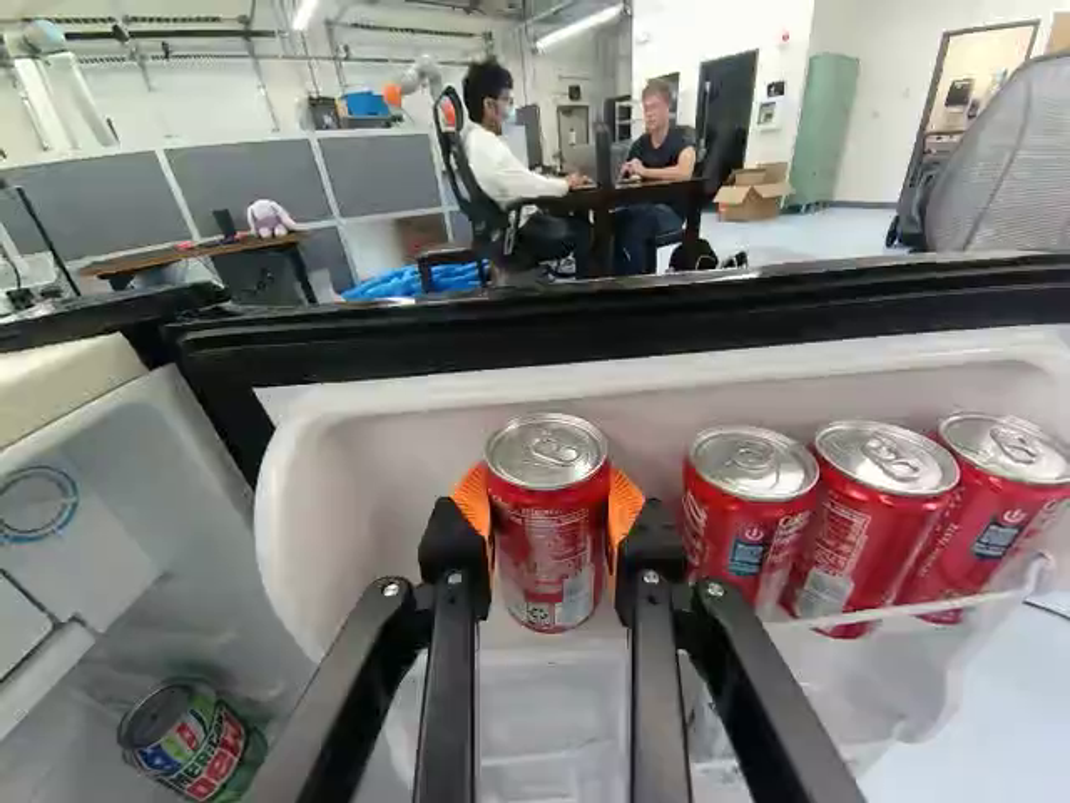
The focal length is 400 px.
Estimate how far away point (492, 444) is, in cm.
17.3
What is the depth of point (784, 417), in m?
0.199
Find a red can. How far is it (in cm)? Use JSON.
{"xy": [890, 477], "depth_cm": 16.6}
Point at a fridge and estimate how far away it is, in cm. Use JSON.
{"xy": [336, 417], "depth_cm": 17.8}
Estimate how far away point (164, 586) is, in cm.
27.2
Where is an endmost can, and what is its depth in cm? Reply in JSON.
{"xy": [547, 459], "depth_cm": 16.8}
